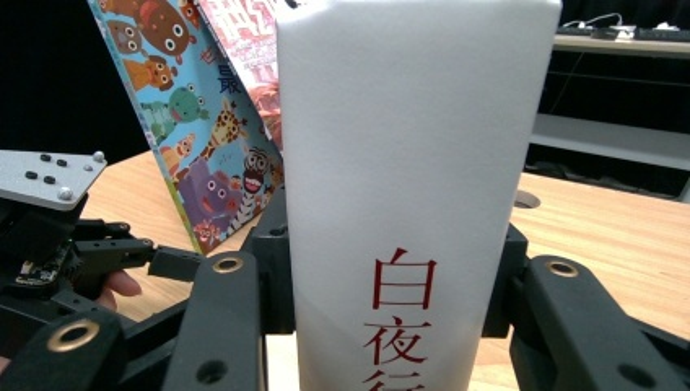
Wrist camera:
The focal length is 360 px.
### Which lies at a shorter distance from the camera: pixel (591, 39) or pixel (339, 111)?
pixel (339, 111)

### Is it pixel (144, 250) or pixel (503, 108) that's closer to the camera?
pixel (503, 108)

### What's the distance from my viewpoint to pixel (500, 250)? Roughly is fine.
around 68 mm

### At what distance from the camera does pixel (583, 230) appear? Roughly is fine.
around 386 mm

### From this vantage point, how far off is pixel (308, 193)? Roughly is fine.
around 63 mm

### Pixel (339, 111) to pixel (500, 250), how far? Roughly is fine.
around 41 mm

### Pixel (308, 193) to pixel (591, 39), how far? Roughly is fine.
around 1517 mm

